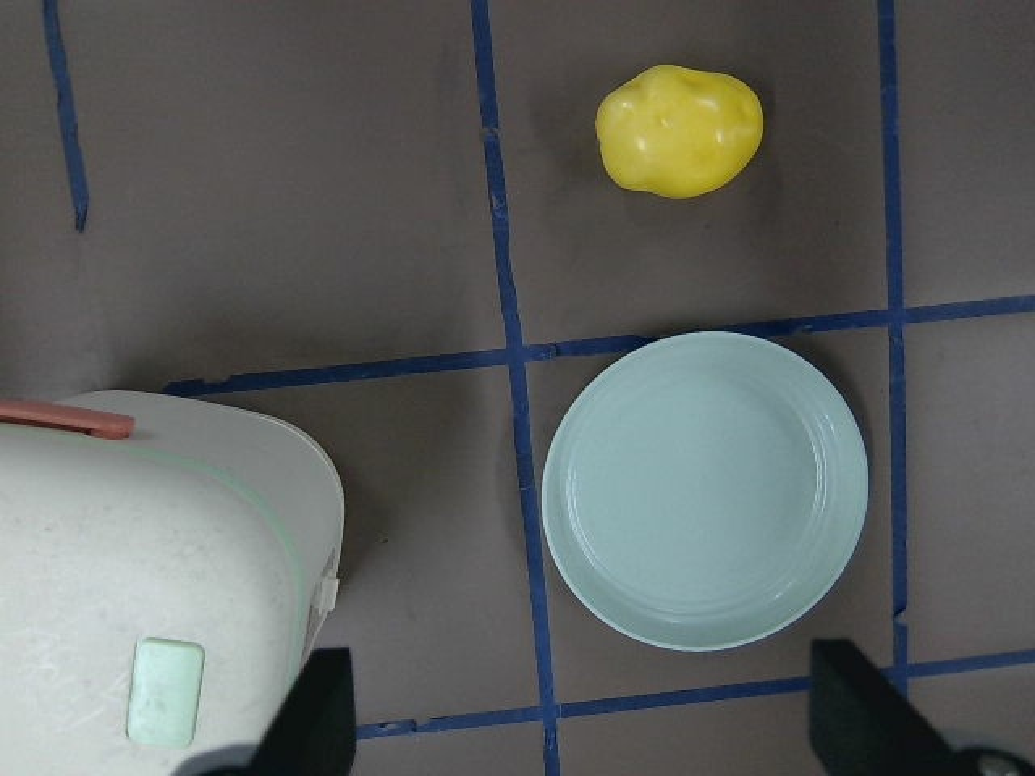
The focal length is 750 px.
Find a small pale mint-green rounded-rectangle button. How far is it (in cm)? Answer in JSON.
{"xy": [167, 666], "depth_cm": 28.9}
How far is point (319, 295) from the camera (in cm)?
45.3
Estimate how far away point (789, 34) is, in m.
0.441
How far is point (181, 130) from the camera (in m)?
0.437
